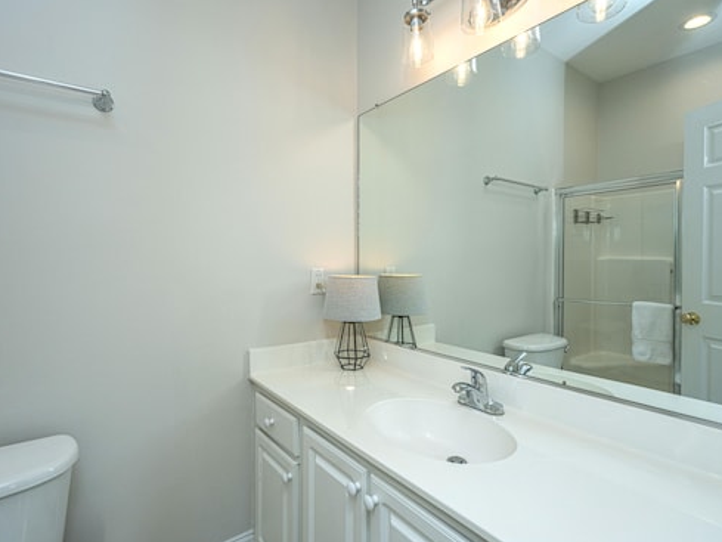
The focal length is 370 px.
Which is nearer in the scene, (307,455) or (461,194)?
(307,455)

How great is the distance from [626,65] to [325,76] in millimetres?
1145

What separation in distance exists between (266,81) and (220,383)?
1232 millimetres

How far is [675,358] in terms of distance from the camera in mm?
939

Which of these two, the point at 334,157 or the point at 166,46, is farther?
the point at 334,157

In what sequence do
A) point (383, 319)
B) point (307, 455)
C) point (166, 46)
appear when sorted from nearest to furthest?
point (307, 455), point (166, 46), point (383, 319)

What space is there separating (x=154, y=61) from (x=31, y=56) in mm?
347

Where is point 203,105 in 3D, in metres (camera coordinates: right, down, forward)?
(-0.60, -0.62, 1.39)

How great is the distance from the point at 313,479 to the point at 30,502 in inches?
28.5

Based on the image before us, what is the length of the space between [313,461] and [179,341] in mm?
659

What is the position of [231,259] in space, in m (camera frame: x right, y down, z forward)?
(-0.52, -0.05, 1.44)

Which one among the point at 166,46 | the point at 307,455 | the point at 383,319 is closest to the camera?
the point at 307,455

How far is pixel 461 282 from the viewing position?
4.93 ft

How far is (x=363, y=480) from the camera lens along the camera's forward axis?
907 millimetres

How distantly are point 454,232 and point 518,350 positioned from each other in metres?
0.53

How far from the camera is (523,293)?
1274mm

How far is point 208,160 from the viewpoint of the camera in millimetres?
1394

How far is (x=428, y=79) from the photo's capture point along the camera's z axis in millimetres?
1509

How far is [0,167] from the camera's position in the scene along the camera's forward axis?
3.40 ft

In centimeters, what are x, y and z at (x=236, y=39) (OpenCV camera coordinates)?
(-49, -91, 147)

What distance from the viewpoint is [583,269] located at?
1120 millimetres

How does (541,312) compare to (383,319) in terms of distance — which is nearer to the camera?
(541,312)

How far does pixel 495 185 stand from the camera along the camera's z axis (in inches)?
54.4
